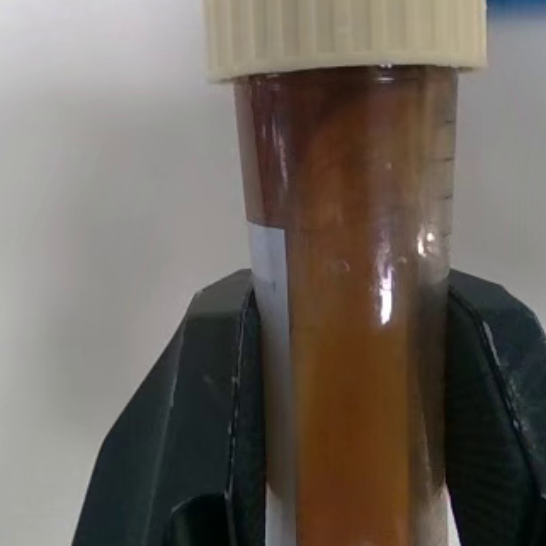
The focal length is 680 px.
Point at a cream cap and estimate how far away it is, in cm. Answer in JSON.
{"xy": [363, 4], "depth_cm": 6.9}
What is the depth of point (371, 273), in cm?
7.5
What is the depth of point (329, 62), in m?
0.071
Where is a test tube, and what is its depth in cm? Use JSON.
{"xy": [341, 46], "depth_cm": 7.0}
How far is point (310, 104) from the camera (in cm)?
7.4
